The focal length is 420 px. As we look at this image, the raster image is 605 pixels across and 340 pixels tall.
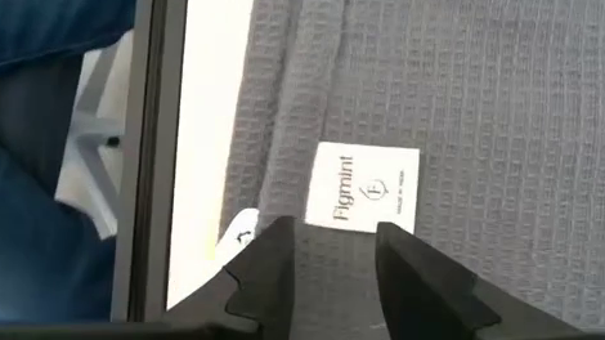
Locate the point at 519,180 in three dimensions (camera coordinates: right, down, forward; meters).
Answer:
(0.064, 0.003, 0.124)

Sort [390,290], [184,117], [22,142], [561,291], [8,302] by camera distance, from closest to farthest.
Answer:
[390,290], [561,291], [184,117], [8,302], [22,142]

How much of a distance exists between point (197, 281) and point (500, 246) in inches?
3.83

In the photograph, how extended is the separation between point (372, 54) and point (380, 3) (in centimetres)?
1.8

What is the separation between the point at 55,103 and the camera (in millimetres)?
586

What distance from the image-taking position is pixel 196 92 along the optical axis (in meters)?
0.15

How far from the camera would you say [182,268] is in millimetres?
143

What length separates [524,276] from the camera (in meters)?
0.12

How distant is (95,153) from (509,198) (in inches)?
40.63

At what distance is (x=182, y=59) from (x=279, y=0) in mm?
41

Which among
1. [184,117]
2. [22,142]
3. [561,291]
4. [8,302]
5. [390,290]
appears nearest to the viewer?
[390,290]

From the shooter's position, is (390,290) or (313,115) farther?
(313,115)

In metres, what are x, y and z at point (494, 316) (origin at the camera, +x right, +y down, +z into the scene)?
(0.028, 0.022, 0.062)

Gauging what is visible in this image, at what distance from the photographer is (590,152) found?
0.400 ft

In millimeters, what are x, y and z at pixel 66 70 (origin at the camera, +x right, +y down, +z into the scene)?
(-341, -144, 592)

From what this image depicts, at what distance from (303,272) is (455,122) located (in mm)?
65

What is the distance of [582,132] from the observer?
4.83 inches

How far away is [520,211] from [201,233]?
3.99 inches

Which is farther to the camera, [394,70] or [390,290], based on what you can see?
[394,70]

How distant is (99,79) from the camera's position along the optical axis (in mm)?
982

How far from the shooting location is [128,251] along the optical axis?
145mm

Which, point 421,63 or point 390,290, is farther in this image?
point 421,63

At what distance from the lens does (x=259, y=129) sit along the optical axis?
0.443 feet
